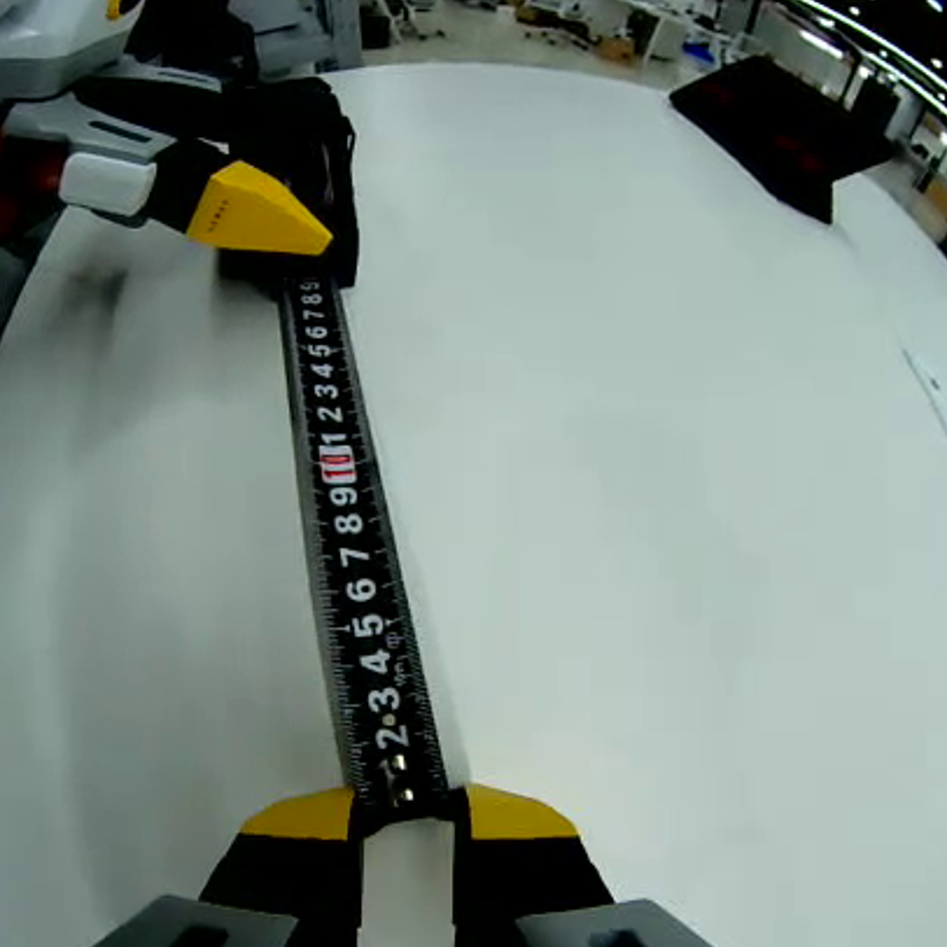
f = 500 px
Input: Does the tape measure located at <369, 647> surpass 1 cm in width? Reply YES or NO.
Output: YES
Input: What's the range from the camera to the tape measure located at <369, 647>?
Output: 11.7 cm
